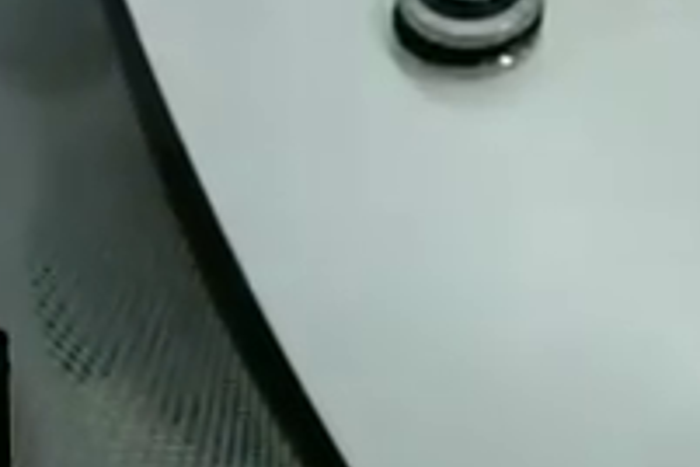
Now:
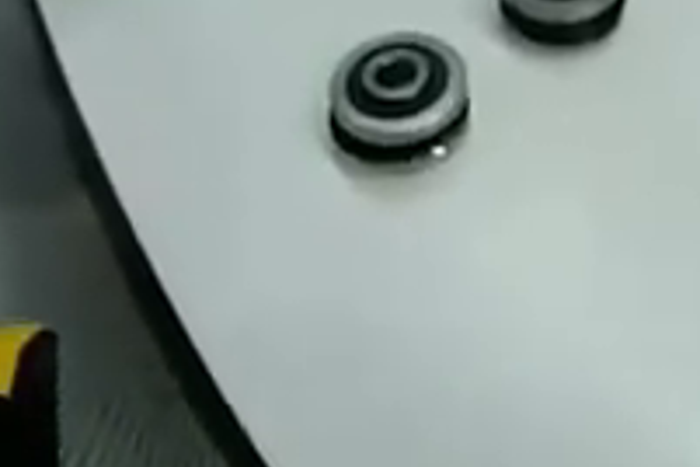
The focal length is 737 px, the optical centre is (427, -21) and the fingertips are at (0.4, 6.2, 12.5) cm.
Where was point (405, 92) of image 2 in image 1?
out of view
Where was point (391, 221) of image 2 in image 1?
[451, 131]
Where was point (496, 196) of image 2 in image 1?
[562, 116]
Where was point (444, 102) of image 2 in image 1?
[517, 9]
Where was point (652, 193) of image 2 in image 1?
out of view
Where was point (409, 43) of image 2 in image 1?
out of view
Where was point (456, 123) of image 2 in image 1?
[527, 32]
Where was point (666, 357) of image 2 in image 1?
out of view
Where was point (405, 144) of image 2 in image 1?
[473, 49]
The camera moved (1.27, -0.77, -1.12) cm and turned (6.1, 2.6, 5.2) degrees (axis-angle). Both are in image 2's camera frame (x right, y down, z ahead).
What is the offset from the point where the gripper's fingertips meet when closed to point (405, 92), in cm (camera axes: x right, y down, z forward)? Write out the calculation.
In image 1: out of view, so can't triangulate
Depth by eye ≈ 21.6 cm
Right of the camera = (x − centre x) × depth ÷ focal length = (405 − 427) × 21.6 ÷ 737 = -0.6 cm
Down from the camera = (y − centre y) × depth ÷ focal length = (92 − (-21)) × 21.6 ÷ 737 = 3.3 cm
From the fingertips = (right, down, depth) − fingertips = (-0.6, 3.3, 21.6) − (0.4, 6.2, 12.5) = (-1.0, -2.9, 9.1) cm
Would the fingertips close on that exact spot? no
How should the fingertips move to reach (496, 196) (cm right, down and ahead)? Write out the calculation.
In image 1: (562, 116)
Lens distortion: small
Corrected for the turn = (562, 116) rotated by (-6.1, -2.6, -5.2) degrees = (546, 186)
Parallax in x = 546 − 496 = 50 px
Pixels from centre = 546 − 427 = 119 px
Depth = (focal length × move right − pixels from centre × move ahead) ÷ parallax = (737 × 1.27 − 119 × (-1.12)) ÷ 50 = (935.99 − (-133.28)) ÷ 50 = 1069.27 ÷ 50 = 21.4 cm
Right of the camera ≈ 2.1 cm
Down from the camera ≈ 6.5 cm
From the fingertips = (right, down, depth) − fingertips = (2.1, 6.5, 21.4) − (0.4, 6.2, 12.5) = (1.7, 0.3, 8.9) cm
Would the fingertips close on that exact spot? no
